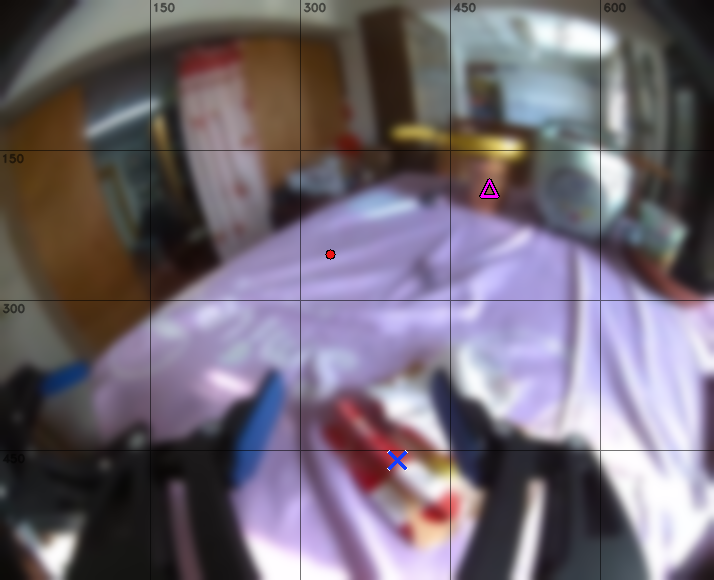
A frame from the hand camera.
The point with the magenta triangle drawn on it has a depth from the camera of 458 millimetres.
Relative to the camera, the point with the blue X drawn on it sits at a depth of 140 millimetres.
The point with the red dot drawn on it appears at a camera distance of 411 millimetres.
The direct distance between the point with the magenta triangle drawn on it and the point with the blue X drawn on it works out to 505 millimetres.
